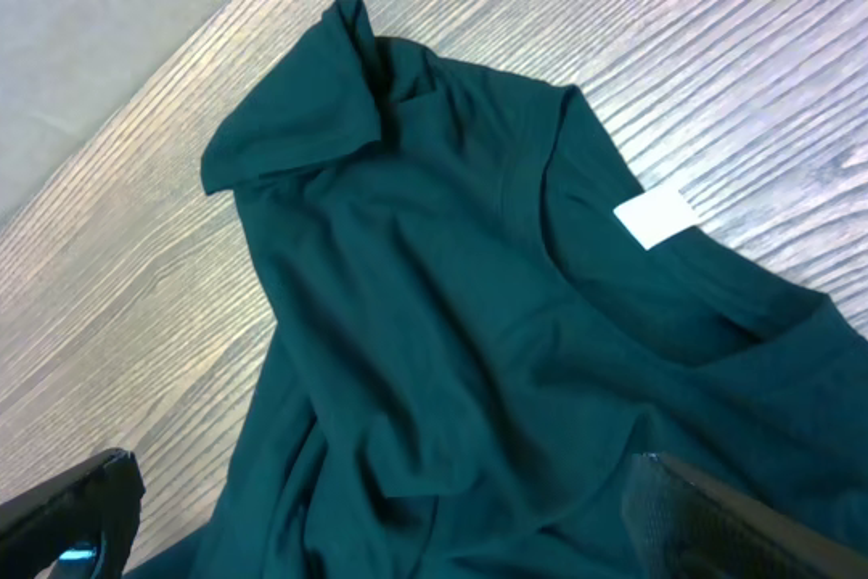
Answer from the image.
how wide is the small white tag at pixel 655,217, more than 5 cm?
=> Nope
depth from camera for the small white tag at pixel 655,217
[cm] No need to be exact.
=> 29
